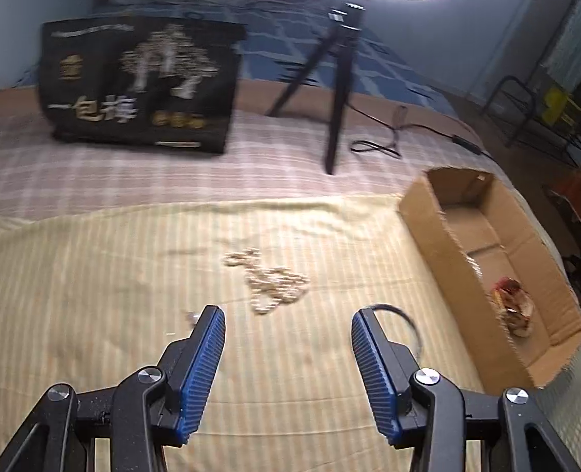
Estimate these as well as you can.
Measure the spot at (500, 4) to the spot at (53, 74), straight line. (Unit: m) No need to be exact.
About 2.26 m.
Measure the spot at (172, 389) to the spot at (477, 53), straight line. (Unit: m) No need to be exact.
About 2.34 m.
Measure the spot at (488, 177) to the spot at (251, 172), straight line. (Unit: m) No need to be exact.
About 0.32 m.
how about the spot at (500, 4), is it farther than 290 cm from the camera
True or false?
False.
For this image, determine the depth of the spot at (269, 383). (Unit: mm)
About 214 mm.
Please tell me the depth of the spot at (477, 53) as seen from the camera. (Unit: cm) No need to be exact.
About 159 cm.
